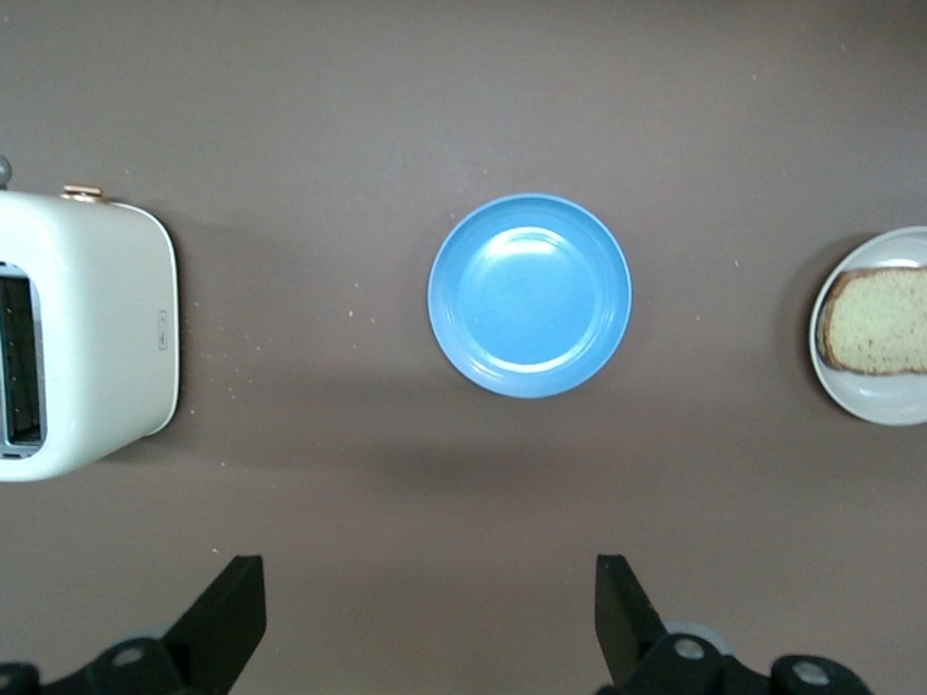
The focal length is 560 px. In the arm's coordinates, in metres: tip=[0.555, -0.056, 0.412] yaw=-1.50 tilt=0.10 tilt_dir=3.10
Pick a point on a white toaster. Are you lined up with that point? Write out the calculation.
White toaster: at (89, 267)
Where the gripper would land: (462, 338)
Gap right in the picture ≈ -0.285 m
Gap up in the picture ≈ 0.081 m
Picture right, in the arm's axes = (cos(yaw), sin(yaw)) = (cos(-1.50), sin(-1.50)) = (0.071, -0.997)
Picture up, in the arm's axes = (-sin(yaw), cos(yaw)) = (0.997, 0.071)
Move = gap right · picture right + gap up · picture up = -0.285 · (0.071, -0.997) + 0.081 · (0.997, 0.071) = (0.061, 0.290) m
New position = tip + move = (0.555, -0.056) + (0.061, 0.290) = (0.616, 0.234) m
Length of the move = √(0.061² + 0.290²) = 0.296 m
Lined up (within 0.02 m)? 0.296 ≥ 0.02, so no
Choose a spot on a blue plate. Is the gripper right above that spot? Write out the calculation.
Blue plate: at (529, 288)
Where the gripper would land: (462, 338)
Gap right in the picture ≈ 0.068 m
Gap up in the picture ≈ 0.049 m
Picture right, in the arm's axes = (cos(yaw), sin(yaw)) = (cos(-1.50), sin(-1.50)) = (0.071, -0.997)
Picture up, in the arm's axes = (-sin(yaw), cos(yaw)) = (0.997, 0.071)
Move = gap right · picture right + gap up · picture up = 0.068 · (0.071, -0.997) + 0.049 · (0.997, 0.071) = (0.054, -0.064) m
New position = tip + move = (0.555, -0.056) + (0.054, -0.064) = (0.609, -0.120) m
Length of the move = √(0.054² + (-0.064)²) = 0.084 m
Lined up (within 0.02 m)? 0.084 ≥ 0.02, so no
